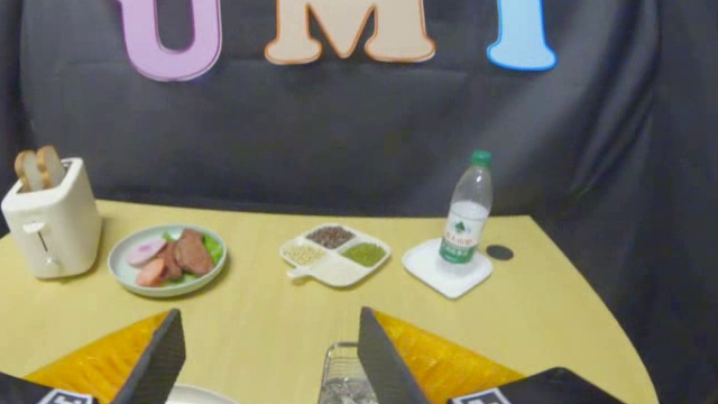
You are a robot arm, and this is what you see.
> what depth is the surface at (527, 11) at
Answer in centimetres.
I'd estimate 58.7 cm.
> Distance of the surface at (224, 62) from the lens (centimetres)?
Around 63.6 cm.
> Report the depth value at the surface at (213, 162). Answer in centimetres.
The surface at (213, 162) sits about 74.2 cm away.
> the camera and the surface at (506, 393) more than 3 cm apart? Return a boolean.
true
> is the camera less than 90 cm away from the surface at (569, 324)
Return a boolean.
true
